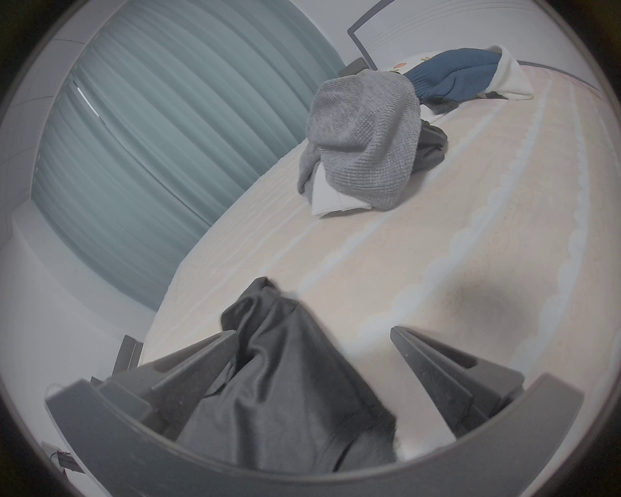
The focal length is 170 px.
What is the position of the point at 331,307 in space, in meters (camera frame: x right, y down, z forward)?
(0.017, 0.047, 0.129)

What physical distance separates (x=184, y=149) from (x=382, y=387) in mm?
1533

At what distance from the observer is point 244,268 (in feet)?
0.90

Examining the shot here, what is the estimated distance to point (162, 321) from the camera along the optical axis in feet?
1.61

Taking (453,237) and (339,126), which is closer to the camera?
(453,237)

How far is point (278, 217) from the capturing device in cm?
31.6

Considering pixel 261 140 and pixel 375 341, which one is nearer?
pixel 375 341

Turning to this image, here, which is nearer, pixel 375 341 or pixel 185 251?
pixel 375 341

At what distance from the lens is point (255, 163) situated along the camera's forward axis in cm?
115.6

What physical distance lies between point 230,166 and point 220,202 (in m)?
0.30

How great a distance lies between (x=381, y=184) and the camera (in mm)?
129

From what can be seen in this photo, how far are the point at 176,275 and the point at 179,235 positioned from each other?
0.55 meters

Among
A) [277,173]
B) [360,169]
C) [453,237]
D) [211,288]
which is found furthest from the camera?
[277,173]

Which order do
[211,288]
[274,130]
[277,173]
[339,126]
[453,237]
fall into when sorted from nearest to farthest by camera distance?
1. [453,237]
2. [339,126]
3. [211,288]
4. [277,173]
5. [274,130]

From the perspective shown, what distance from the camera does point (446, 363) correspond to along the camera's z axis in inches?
1.76

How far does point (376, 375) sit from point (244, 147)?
4.551ft

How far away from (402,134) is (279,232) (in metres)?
0.22

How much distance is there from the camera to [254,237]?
1.083ft

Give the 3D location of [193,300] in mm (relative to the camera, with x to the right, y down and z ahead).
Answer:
(-293, 129, 359)

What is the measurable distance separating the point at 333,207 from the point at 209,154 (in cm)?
131.3

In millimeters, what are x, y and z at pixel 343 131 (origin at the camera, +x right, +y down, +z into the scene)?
(34, -122, 150)

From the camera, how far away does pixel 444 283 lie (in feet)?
0.28

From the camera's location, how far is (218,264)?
385 mm
